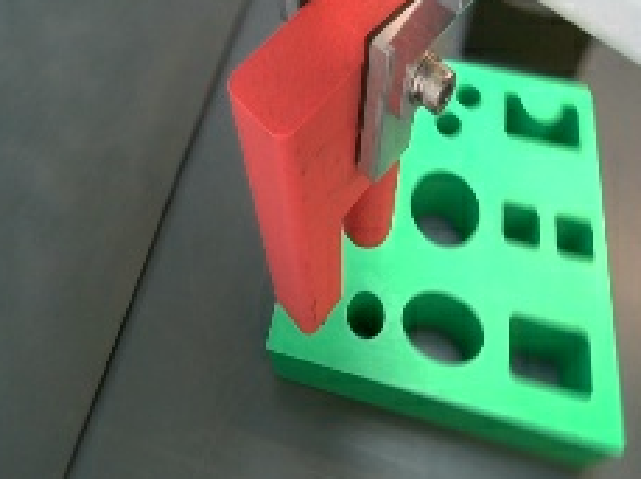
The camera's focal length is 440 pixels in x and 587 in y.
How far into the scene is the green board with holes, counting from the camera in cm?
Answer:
about 30.7 cm
